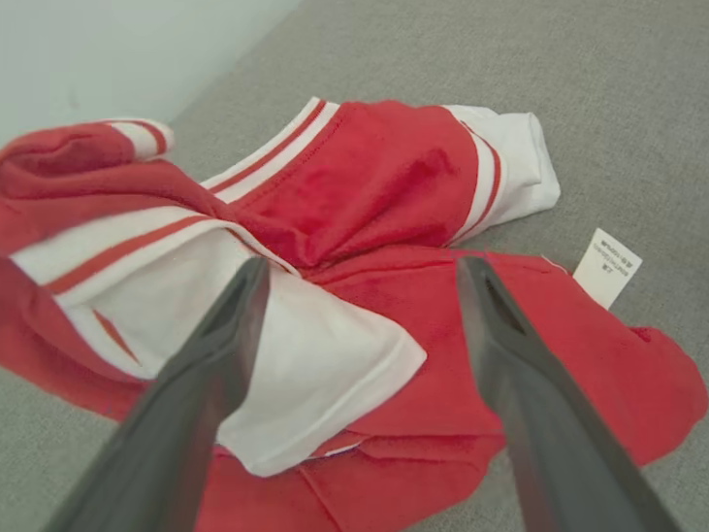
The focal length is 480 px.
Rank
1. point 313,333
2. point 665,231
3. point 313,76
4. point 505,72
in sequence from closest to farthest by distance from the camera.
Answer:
point 313,333 → point 665,231 → point 505,72 → point 313,76

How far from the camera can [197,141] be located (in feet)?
1.218

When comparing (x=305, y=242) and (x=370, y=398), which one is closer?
(x=370, y=398)

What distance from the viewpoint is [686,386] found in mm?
197

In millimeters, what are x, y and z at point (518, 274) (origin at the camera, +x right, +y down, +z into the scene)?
(70, 3, 202)

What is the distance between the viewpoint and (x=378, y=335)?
181mm

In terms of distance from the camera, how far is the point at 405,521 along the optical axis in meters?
0.200

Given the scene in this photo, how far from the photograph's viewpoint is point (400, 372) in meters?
0.189

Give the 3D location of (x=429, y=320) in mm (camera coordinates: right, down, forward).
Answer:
(33, 24, 211)

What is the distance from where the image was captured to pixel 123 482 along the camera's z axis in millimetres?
60

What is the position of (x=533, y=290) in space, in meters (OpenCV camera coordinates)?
(0.074, 0.010, 0.196)

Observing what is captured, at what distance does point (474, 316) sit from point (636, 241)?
202 mm

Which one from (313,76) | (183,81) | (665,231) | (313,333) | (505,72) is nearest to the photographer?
(313,333)

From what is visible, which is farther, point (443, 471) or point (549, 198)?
point (549, 198)

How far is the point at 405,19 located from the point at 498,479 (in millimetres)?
343

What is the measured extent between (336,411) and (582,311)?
106 millimetres

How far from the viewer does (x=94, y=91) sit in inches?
18.16

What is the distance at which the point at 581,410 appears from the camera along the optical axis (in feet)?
0.228

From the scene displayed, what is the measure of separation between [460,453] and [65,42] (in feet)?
1.567

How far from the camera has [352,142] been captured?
0.224 m

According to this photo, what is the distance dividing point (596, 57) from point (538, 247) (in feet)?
0.532

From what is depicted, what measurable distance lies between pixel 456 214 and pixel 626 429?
0.108 metres

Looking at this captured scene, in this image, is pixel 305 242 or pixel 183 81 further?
pixel 183 81
